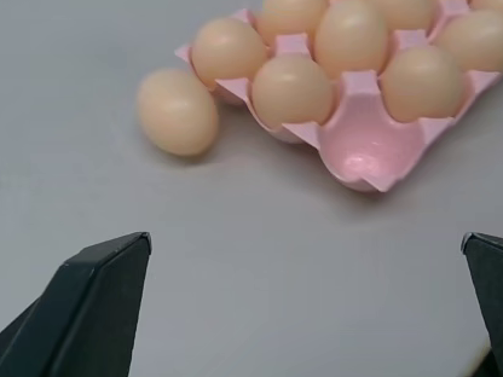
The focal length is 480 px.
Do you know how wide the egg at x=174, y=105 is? That'd be about 0.037 m.
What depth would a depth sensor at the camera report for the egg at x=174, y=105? Close to 0.222 m.
